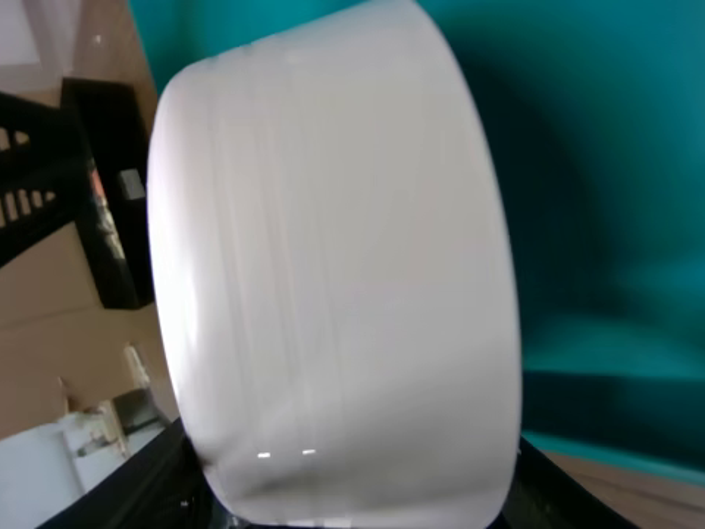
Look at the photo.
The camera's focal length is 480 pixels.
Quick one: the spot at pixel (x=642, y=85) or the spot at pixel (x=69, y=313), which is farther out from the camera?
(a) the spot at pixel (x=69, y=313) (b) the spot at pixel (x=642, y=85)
a
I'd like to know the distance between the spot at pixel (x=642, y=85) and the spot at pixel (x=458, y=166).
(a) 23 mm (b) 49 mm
b
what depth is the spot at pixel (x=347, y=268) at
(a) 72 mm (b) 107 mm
a
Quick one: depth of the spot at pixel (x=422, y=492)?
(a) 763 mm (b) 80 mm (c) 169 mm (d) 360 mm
b
